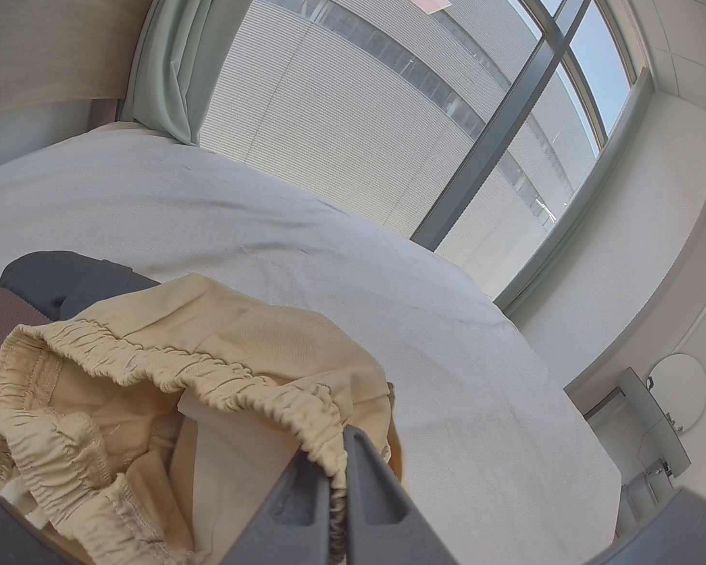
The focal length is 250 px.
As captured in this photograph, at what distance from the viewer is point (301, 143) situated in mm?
1009

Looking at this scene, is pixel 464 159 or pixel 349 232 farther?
pixel 464 159

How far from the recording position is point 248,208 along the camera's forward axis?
0.52 metres

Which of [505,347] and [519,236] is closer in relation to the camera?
[505,347]

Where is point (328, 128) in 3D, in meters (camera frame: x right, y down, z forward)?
(-0.098, -0.687, 1.008)

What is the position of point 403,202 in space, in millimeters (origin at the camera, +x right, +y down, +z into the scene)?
(286, -451, 1368)

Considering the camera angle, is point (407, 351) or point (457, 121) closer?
point (407, 351)

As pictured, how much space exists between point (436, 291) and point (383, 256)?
0.21 m

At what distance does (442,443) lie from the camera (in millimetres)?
277

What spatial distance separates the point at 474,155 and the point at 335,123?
0.80 metres

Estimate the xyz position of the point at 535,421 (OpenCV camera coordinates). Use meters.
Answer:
(0.441, 0.319, 0.465)

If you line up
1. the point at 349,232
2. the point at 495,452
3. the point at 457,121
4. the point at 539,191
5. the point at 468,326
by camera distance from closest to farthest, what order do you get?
1. the point at 495,452
2. the point at 468,326
3. the point at 349,232
4. the point at 457,121
5. the point at 539,191

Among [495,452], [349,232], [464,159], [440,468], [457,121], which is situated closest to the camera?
[440,468]

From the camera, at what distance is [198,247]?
315 mm

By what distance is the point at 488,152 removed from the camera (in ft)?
3.92

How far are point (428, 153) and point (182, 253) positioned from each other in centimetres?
131.3

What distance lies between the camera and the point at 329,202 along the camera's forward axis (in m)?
1.04

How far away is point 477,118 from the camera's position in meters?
1.19

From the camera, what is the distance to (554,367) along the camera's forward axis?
59.23 inches

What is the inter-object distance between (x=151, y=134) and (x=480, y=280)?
2.08m

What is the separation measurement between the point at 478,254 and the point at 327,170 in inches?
45.80

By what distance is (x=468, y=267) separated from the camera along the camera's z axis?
66.52 inches

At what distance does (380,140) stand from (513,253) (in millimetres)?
1342
